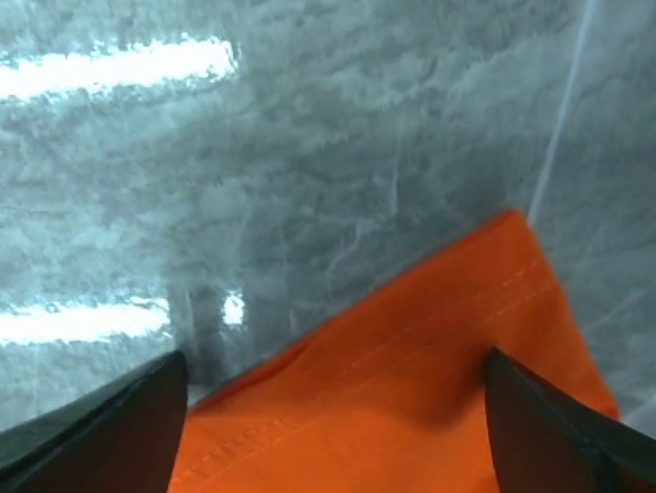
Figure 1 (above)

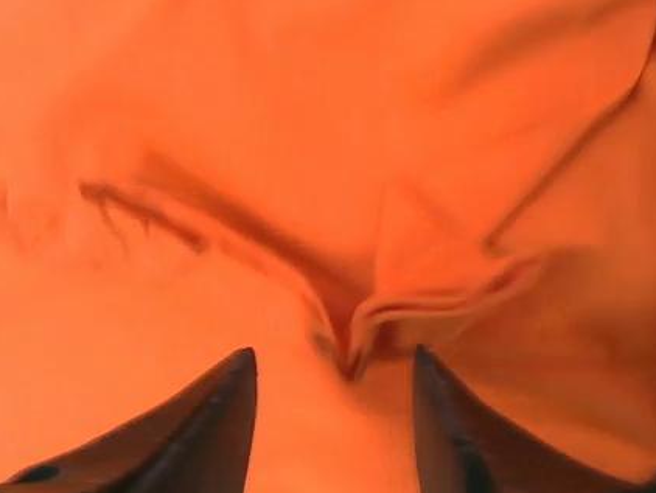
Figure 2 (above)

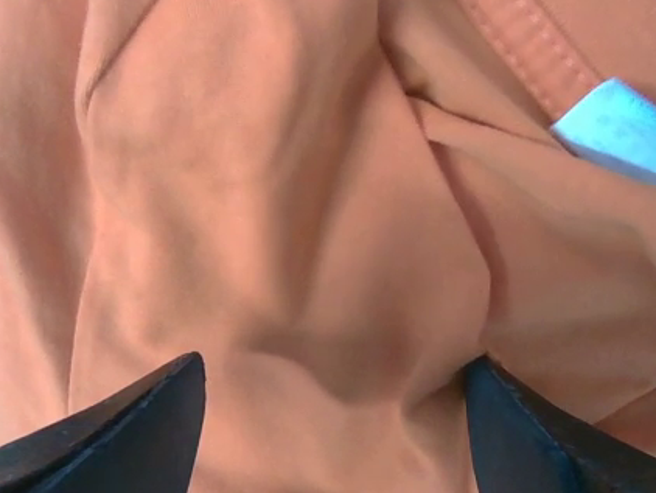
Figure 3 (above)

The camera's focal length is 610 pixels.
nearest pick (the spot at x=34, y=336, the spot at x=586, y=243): the spot at x=586, y=243
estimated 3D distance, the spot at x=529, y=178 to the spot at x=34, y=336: 14.3cm
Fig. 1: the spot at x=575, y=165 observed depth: 13.2cm
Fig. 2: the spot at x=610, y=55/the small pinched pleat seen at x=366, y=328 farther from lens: the small pinched pleat seen at x=366, y=328
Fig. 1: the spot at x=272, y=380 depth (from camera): 15.0cm
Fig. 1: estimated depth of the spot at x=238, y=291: 14.4cm
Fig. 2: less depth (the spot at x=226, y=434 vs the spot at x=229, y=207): the spot at x=226, y=434
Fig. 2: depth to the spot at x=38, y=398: 22.8cm
